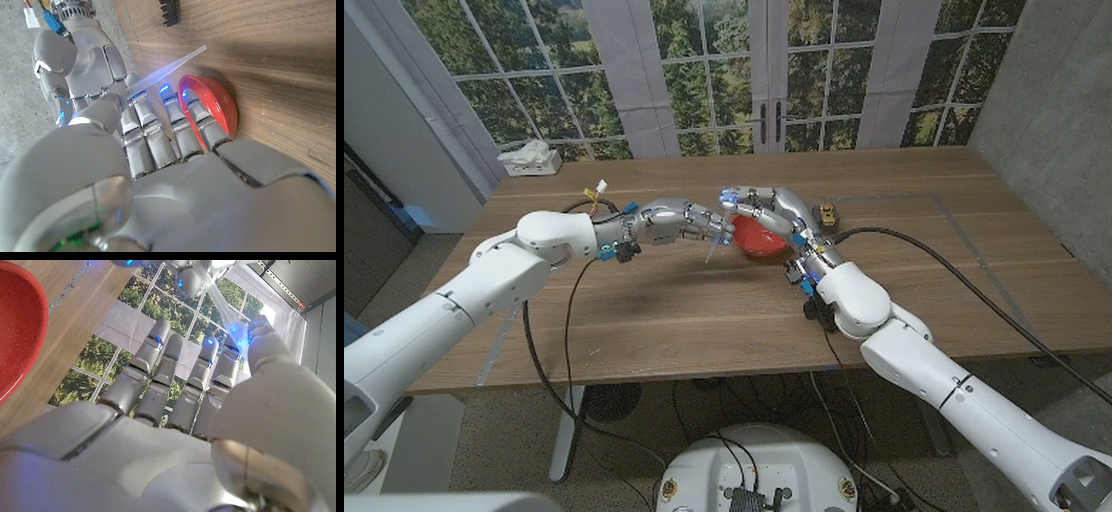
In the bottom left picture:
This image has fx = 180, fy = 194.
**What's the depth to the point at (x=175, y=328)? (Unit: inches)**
28.2 inches

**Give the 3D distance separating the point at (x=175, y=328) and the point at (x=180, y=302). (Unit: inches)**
4.7 inches

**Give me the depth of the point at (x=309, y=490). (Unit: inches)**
1.6 inches

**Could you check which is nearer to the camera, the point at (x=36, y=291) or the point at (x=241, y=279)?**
the point at (x=36, y=291)

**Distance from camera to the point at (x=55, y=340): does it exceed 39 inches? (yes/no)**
no

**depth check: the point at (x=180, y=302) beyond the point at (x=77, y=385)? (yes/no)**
yes

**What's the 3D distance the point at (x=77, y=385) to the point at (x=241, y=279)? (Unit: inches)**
33.3 inches

